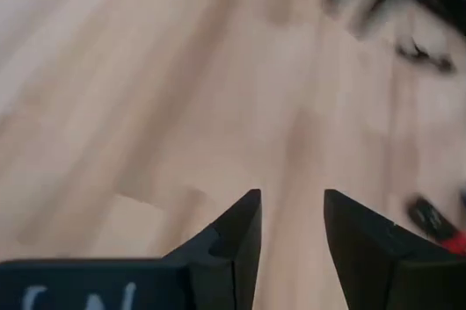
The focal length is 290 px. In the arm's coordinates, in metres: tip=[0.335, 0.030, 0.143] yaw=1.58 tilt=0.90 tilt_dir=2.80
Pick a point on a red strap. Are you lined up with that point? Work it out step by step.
Red strap: pixel (458, 243)
Going straight down, the gripper lands at: (210, 255)
Error right in the picture ≈ 0.283 m
Error up in the picture ≈ 0.023 m
Picture right, in the arm's axes = (cos(yaw), sin(yaw)) = (cos(1.58), sin(1.58)) = (-0.009, 1.000)
Picture up, in the arm's axes = (-sin(yaw), cos(yaw)) = (-1.000, -0.009)
Move = error right * picture right + error up * picture up = 0.283 * (-0.009, 1.000) + 0.023 * (-1.000, -0.009) = (-0.026, 0.283) m
New position = tip + move = (0.335, 0.030) + (-0.026, 0.283) = (0.309, 0.313) m
Length of the move = sqrt((-0.026)^2 + 0.283^2) = 0.284 m
Lined up (within 0.02 m)? 0.284 >= 0.02, so no
